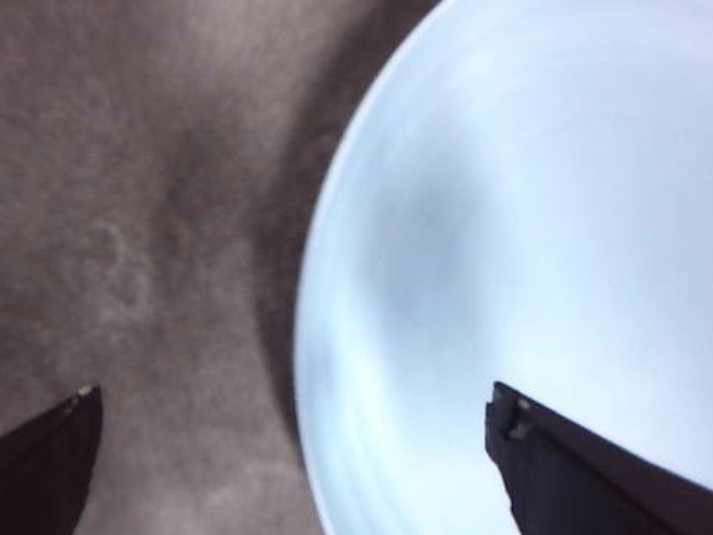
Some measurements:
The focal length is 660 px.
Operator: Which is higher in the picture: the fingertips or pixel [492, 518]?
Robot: the fingertips
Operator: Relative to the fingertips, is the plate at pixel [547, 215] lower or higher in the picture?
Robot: higher
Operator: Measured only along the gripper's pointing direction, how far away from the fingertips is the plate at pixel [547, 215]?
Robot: about 5.2 cm
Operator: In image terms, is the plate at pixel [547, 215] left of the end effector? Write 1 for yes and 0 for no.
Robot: 0
